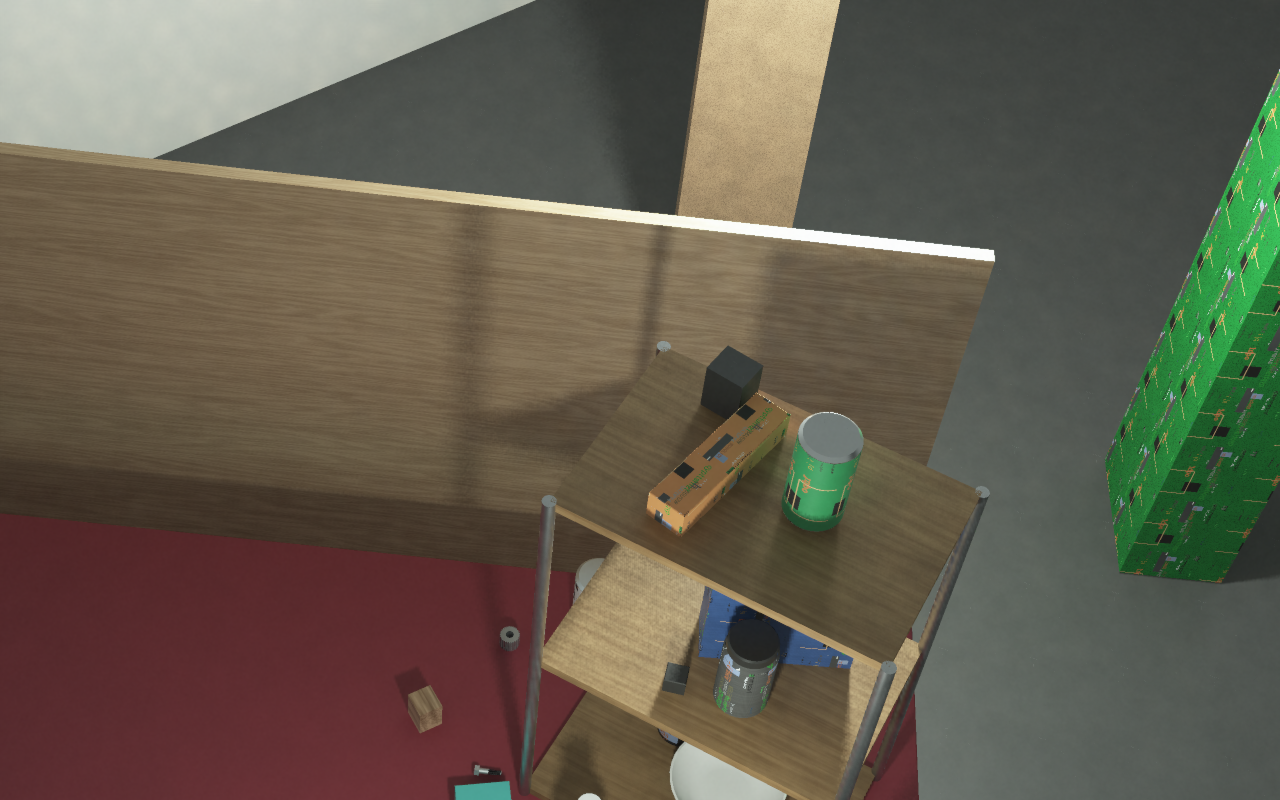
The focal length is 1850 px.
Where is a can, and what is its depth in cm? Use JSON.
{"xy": [821, 471], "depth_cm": 183.4}
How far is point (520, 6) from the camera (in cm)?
473.2
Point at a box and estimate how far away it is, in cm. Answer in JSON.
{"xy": [717, 464], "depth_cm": 191.3}
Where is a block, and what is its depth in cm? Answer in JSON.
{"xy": [730, 382], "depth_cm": 195.8}
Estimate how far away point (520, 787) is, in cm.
235.7
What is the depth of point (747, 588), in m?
1.86
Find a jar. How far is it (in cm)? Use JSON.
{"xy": [746, 668], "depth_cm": 203.2}
